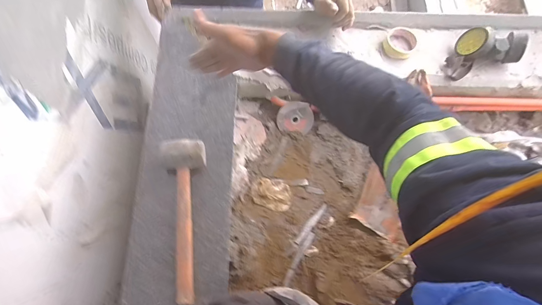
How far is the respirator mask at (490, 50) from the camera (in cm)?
70.6
